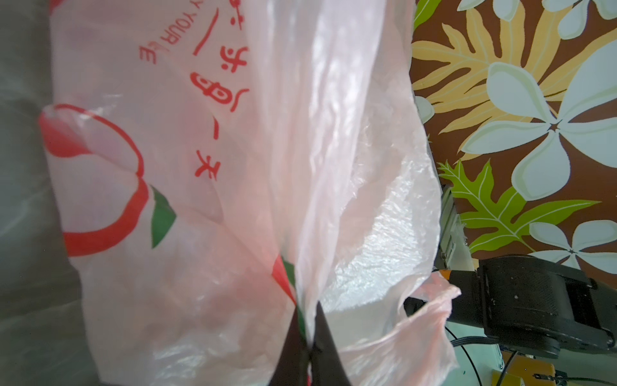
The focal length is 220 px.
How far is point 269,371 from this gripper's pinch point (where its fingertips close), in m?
0.045

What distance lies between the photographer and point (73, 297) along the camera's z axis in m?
0.088

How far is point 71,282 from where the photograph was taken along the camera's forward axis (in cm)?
8.8

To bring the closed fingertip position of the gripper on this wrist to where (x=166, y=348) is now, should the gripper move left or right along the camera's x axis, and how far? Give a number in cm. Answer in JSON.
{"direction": "left", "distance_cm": 6.6}

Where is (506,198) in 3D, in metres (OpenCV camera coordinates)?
(0.431, 0.016, 0.464)

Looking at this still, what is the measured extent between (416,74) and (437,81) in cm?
4.9

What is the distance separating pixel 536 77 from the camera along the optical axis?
38.2 centimetres

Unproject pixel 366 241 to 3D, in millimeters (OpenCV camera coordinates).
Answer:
(42, 33, 150)

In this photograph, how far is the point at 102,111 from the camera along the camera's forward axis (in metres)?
0.106

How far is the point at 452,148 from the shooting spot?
0.504 metres

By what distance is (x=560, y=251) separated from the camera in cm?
43.4

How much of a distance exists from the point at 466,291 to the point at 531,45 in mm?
415

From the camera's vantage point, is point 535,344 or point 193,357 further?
point 535,344

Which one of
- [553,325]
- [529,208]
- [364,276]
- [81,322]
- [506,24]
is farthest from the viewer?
[529,208]

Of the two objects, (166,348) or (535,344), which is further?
(535,344)

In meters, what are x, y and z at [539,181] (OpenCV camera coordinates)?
(0.457, -0.018, 0.423)

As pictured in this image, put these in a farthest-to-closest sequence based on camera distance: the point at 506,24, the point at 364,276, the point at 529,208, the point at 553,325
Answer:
the point at 529,208, the point at 506,24, the point at 553,325, the point at 364,276

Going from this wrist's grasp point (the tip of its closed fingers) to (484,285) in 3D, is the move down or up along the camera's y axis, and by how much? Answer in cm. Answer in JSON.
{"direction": "down", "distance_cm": 5.6}

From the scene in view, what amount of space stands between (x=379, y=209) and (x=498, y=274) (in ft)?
0.694

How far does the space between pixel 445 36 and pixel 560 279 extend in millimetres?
445

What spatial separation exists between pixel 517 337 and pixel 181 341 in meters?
0.311

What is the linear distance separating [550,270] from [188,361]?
33.9 cm

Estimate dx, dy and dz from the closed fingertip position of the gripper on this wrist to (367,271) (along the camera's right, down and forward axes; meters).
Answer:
(0.042, 0.001, 0.053)

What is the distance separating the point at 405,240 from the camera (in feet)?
0.518

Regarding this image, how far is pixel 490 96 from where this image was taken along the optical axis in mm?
430

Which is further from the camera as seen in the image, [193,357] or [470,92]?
[470,92]

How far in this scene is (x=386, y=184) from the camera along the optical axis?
156 millimetres
